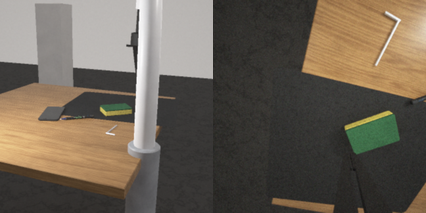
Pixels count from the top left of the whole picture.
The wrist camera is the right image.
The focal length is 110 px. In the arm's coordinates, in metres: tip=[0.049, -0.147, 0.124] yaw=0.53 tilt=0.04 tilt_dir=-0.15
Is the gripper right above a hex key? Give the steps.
Hex key: at (390, 35)
Where the gripper would land: (338, 107)
Error right in the picture ≈ 0.096 m
Error up in the picture ≈ 0.140 m
Picture right, in the arm's axes = (cos(yaw), sin(yaw)) = (cos(0.53), sin(0.53)) = (0.863, 0.506)
Picture up, in the arm's axes = (-sin(yaw), cos(yaw)) = (-0.506, 0.863)
Move = error right * picture right + error up * picture up = 0.096 * (0.863, 0.506) + 0.140 * (-0.506, 0.863) = (0.012, 0.169) m
Target = tip + move = (0.049, -0.147) + (0.012, 0.169) = (0.061, 0.022) m
Distance to move = sqrt(0.012^2 + 0.169^2) = 0.169 m
Lined up (within 0.02 m)? 0.169 >= 0.02, so no
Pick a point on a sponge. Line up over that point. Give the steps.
Sponge: at (372, 132)
Where the gripper would land: (338, 107)
Error right in the picture ≈ 0.075 m
Error up in the picture ≈ -0.051 m
Picture right, in the arm's axes = (cos(yaw), sin(yaw)) = (cos(0.53), sin(0.53)) = (0.863, 0.506)
Picture up, in the arm's axes = (-sin(yaw), cos(yaw)) = (-0.506, 0.863)
Move = error right * picture right + error up * picture up = 0.075 * (0.863, 0.506) + (-0.051) * (-0.506, 0.863) = (0.091, -0.006) m
Target = tip + move = (0.049, -0.147) + (0.091, -0.006) = (0.140, -0.153) m
Distance to move = sqrt(0.091^2 + (-0.006)^2) = 0.091 m
Lined up already (within 0.02 m)? 0.091 >= 0.02, so no
